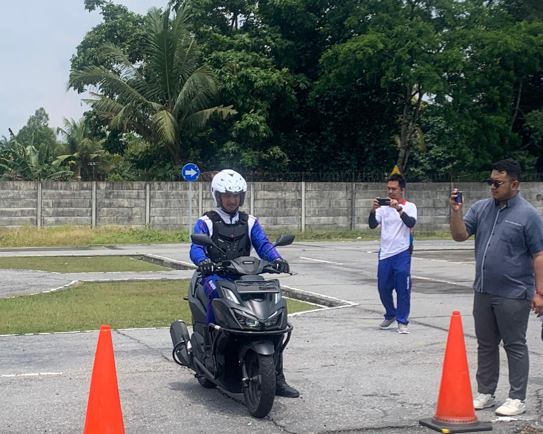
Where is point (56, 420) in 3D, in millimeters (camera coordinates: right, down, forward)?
(-1540, 1464, 6925)

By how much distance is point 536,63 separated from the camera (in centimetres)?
3685

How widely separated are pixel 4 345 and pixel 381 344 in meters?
4.10

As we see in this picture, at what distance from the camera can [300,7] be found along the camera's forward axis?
3731 centimetres

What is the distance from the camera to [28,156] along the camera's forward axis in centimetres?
4746

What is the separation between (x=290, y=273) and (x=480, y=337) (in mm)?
1583

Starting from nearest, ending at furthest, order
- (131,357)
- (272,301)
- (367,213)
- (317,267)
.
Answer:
1. (272,301)
2. (131,357)
3. (317,267)
4. (367,213)

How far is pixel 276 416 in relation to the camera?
23.2 ft

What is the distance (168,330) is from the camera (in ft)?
38.0

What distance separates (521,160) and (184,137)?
13.9m

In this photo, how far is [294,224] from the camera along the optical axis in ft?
118

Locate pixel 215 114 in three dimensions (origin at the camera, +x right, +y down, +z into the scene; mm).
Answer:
(-2125, -3931, 36714)

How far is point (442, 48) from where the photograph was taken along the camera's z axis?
3576 cm

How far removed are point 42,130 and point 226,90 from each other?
32371mm

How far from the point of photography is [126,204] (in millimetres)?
34699

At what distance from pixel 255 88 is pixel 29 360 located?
27.7 metres

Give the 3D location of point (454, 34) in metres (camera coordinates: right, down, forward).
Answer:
(6.99, -6.99, 35.92)

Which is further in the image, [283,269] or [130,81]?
[130,81]

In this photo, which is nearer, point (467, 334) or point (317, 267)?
point (467, 334)

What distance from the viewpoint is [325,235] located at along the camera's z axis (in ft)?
115

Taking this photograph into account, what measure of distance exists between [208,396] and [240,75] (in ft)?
96.1

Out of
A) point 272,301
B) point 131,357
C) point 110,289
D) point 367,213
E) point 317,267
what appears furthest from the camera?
point 367,213

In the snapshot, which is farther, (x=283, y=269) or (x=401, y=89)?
(x=401, y=89)
